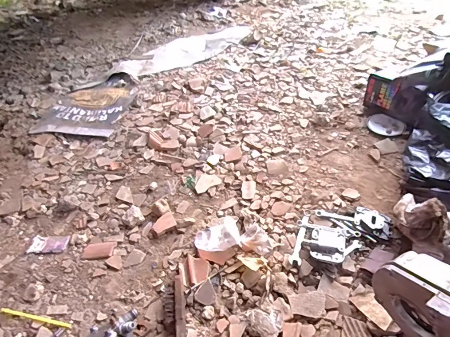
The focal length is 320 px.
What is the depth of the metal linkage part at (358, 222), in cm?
96.7
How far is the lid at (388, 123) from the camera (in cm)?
126.2
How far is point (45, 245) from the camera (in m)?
0.976
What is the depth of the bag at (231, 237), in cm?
94.6
